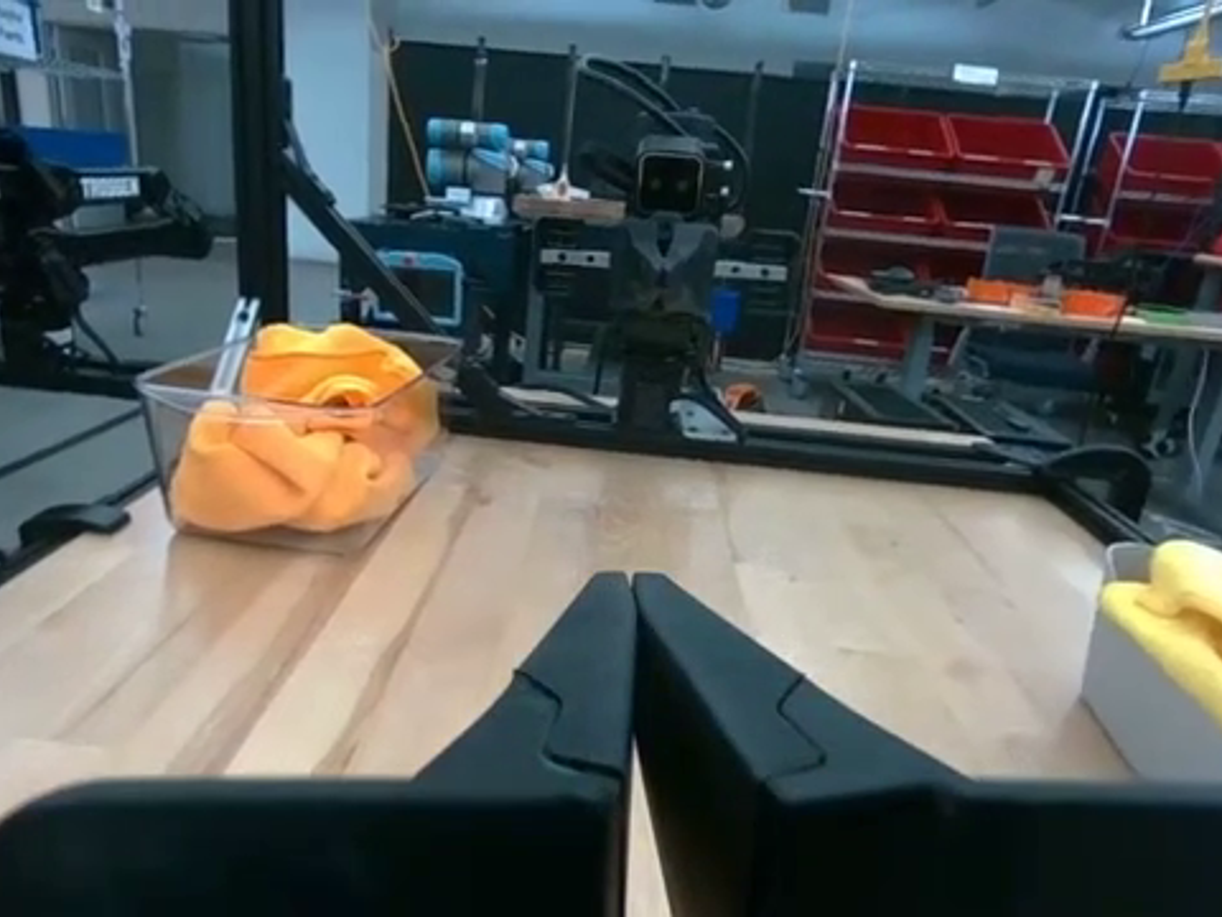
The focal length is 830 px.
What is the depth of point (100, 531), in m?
0.52
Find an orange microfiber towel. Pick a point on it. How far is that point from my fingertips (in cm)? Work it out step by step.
Where the fingertips would meet: at (636, 605), depth ≈ 10.9 cm
Orange microfiber towel: at (301, 454), depth ≈ 50.4 cm
Ahead = object depth − fingertip depth = 50.4 − 10.9 = 39.5 cm
Right of the fingertips ≈ -16.6 cm
Down from the fingertips ≈ -2.4 cm
Distance = √(ahead² + right² + down²) = √(39.5² + (-16.6)² + (-2.4)²) = 42.9 cm
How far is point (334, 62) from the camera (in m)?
3.90
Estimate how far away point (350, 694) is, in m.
0.39
